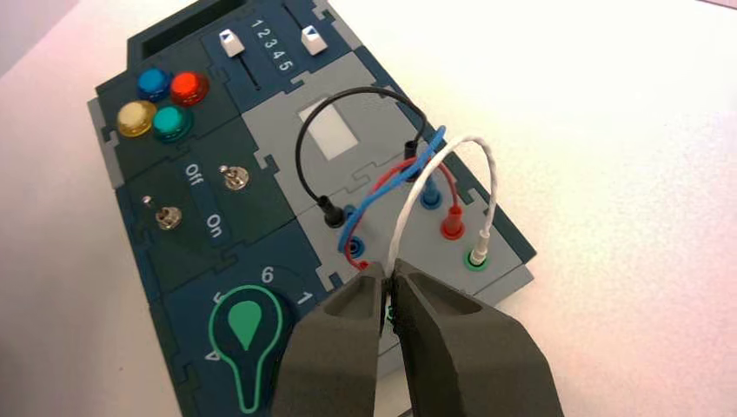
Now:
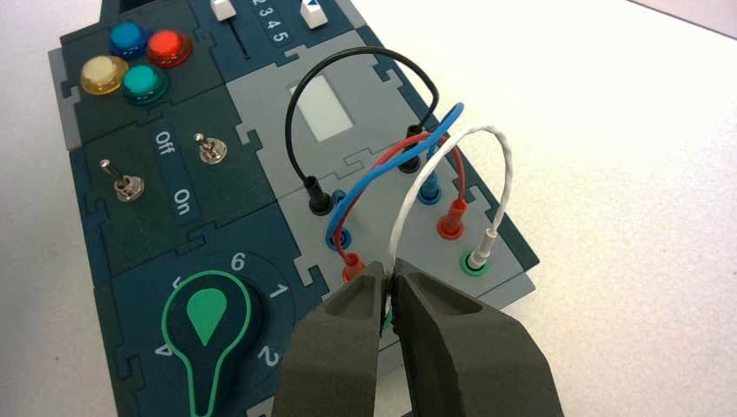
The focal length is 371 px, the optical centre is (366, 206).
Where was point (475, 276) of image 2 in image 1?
[477, 271]
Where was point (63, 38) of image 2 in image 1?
[97, 89]
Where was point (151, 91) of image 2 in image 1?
[178, 129]
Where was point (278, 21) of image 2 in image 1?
[282, 51]
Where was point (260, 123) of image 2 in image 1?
[274, 149]
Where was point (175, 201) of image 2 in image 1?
[208, 225]
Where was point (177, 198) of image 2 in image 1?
[210, 223]
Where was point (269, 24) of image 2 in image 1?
[275, 55]
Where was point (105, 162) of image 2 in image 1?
[147, 199]
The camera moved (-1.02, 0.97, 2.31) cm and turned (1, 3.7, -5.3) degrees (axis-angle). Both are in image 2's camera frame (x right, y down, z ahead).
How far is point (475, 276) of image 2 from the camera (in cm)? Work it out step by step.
Same point in image 1: (477, 271)
Lens distortion: small
Without the rotation = (477, 271) rotated by (-1, -3.7, 5.3) degrees = (445, 285)
Disparity in x = 445 - 475 = -30 px
Pixels from centre = 445 - 366 = 79 px
Depth = (focal length · move right - pixels from centre · move ahead) / disparity = (371 · (-1.02) - 79 · 2.31) / (-30) = (-378.42 - 182.49) / (-30) = -560.91 / (-30) = 18.7 cm
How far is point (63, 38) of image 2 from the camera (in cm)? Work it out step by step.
Same point in image 1: (97, 89)
Lens distortion: small
Without the rotation = (97, 89) rotated by (-1, -3.7, 5.3) degrees = (73, 64)
Disparity in y = 64 - 38 = 26 px
Pixels from centre = 64 - 206 = -142 px
Depth = (focal length · move down - pixels from centre · move ahead) / disparity = (371 · 0.97 - (-142) · 2.31) / 26 = (359.87 - (-328.02)) / 26 = 687.89 / 26 = 26.5 cm
